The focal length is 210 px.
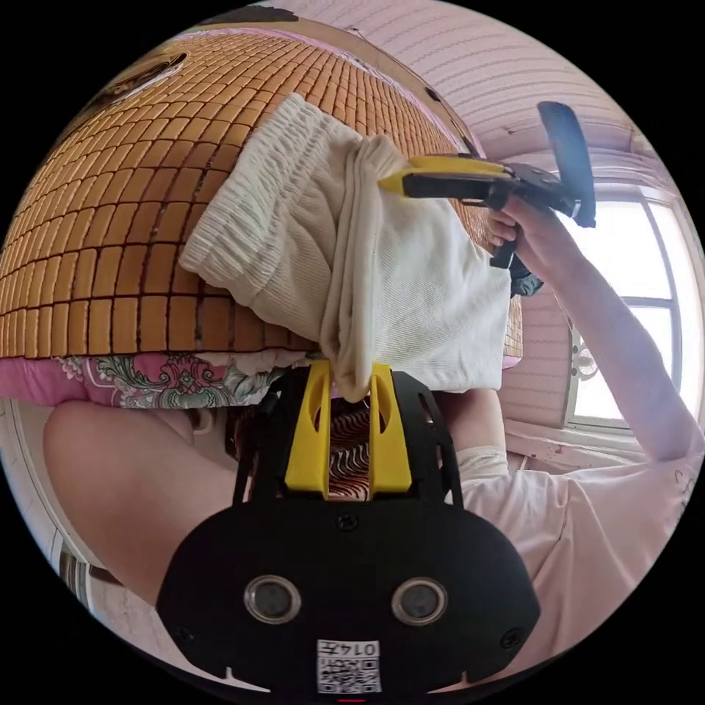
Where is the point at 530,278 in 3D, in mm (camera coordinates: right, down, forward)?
(683, -311, 589)

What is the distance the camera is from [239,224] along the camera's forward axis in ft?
0.308

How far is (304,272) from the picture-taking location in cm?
12.8

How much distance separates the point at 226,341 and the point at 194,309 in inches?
1.32

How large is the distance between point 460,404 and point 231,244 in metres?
0.495

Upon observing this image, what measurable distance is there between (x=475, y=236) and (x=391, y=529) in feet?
2.190

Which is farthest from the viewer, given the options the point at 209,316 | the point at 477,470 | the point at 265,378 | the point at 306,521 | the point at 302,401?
the point at 477,470

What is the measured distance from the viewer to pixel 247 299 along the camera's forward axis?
0.124 m

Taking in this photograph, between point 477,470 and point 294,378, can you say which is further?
point 477,470

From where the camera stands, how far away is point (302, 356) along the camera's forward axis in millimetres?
179

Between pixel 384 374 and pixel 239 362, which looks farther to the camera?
pixel 239 362

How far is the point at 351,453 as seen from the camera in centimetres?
30.4

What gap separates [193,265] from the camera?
90mm

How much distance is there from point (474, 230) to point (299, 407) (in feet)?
2.120

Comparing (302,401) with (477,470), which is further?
(477,470)

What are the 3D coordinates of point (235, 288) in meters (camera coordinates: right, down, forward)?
(-0.076, -0.045, 0.115)

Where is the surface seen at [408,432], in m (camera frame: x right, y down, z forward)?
(0.022, 0.029, 0.078)

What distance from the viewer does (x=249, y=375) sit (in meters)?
0.158

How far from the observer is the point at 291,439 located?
0.238ft

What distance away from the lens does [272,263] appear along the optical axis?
0.115 m

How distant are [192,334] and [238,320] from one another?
3.5cm

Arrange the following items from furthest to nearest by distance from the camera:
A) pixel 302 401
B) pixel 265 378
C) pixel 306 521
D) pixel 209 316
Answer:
1. pixel 265 378
2. pixel 209 316
3. pixel 302 401
4. pixel 306 521

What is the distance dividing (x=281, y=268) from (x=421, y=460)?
0.129 m
